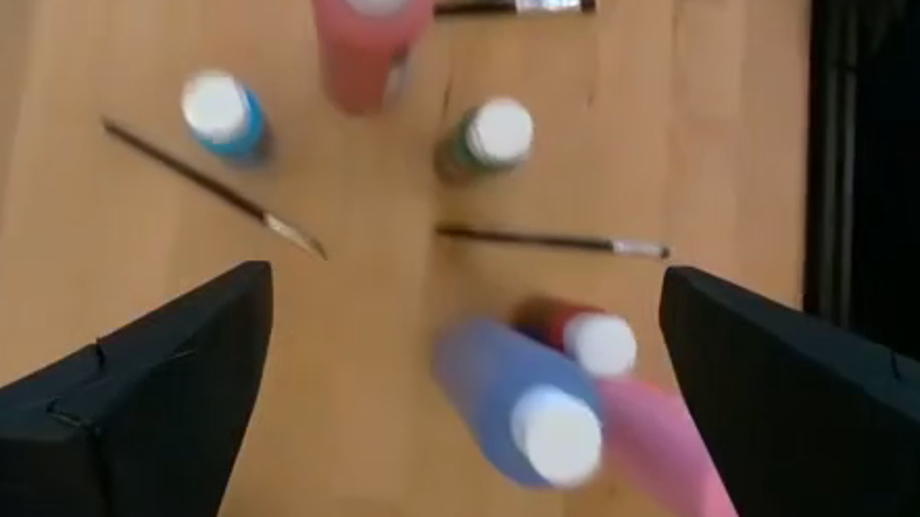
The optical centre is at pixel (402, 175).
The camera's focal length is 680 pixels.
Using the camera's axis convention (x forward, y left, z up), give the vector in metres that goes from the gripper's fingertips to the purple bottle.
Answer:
0.136, -0.032, -0.059
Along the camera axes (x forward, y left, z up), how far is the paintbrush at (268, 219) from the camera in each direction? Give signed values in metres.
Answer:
0.380, 0.076, -0.025
